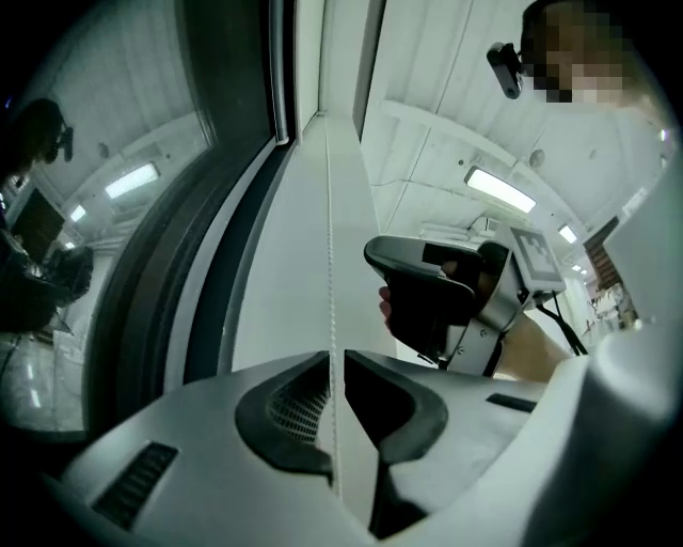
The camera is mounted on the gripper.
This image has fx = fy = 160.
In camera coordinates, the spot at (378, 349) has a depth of 20.9 centimetres.
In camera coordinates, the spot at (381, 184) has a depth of 150.1 centimetres.
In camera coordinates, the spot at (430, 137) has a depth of 104.1 centimetres.
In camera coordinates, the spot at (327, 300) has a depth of 23.8 centimetres.
